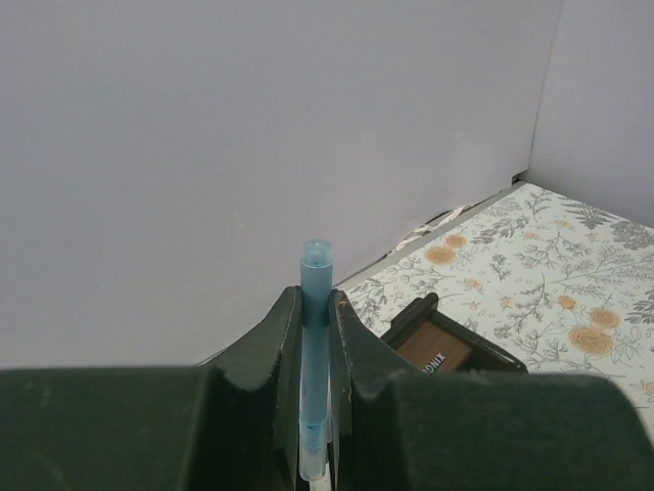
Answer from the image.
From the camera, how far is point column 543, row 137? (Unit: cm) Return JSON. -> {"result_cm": 67.3}
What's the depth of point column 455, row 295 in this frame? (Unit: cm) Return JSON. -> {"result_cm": 49.8}
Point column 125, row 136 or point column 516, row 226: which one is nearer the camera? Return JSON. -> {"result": "point column 125, row 136"}
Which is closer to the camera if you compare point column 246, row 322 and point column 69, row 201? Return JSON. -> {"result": "point column 69, row 201"}
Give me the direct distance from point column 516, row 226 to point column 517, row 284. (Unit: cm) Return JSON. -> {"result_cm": 12.7}
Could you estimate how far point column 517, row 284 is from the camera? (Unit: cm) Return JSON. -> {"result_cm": 49.7}
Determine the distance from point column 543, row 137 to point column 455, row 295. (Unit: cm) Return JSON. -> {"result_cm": 36.8}
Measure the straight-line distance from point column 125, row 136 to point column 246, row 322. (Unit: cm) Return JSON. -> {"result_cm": 26.2}
